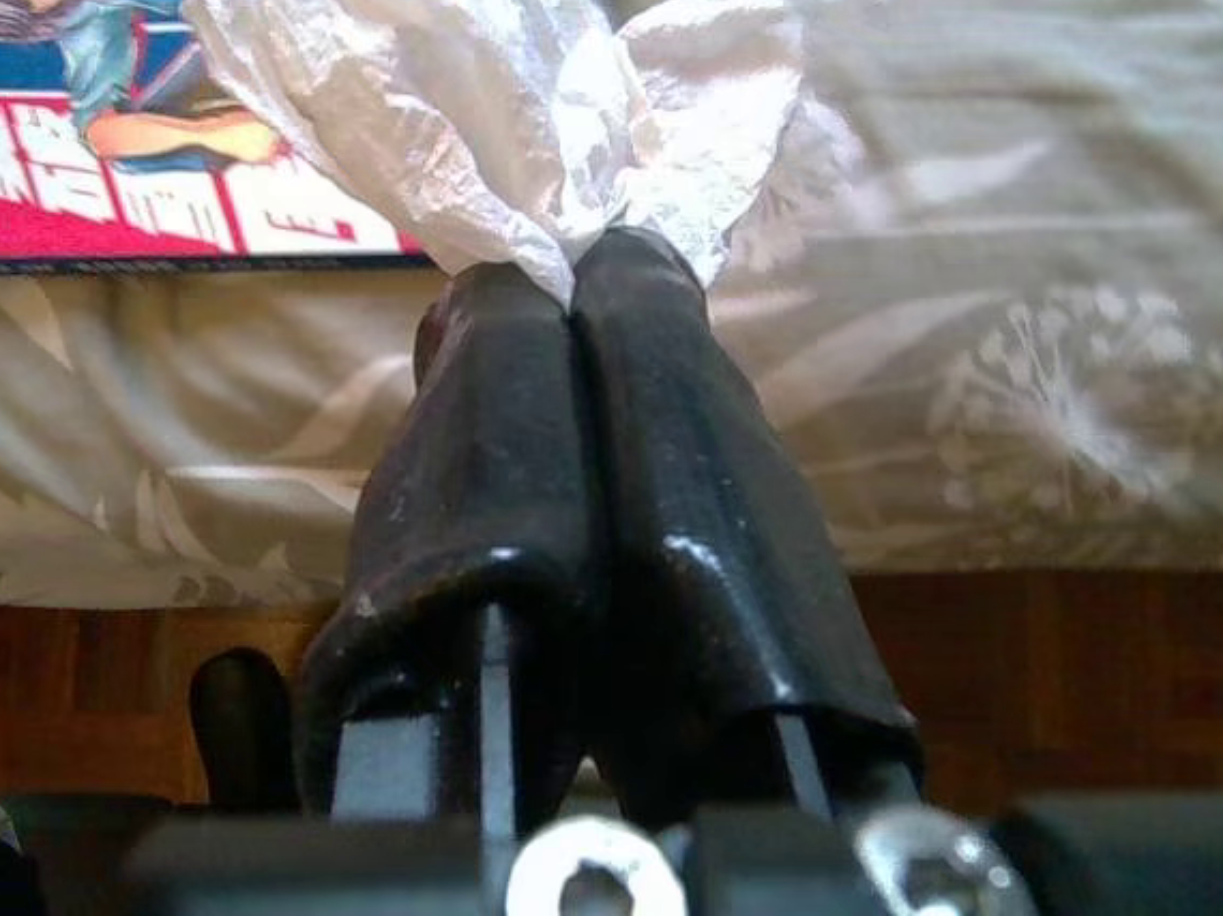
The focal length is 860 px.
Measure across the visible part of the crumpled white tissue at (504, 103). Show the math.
True span ~ 7.2 cm
Opposite edges: (188, 15), (765, 176)
Apparent span = sqrt((765 - 188)**2 + (176 - 15)**2) = 599 px
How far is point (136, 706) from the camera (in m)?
0.73
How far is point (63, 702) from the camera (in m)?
0.73
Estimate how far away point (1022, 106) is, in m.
0.23
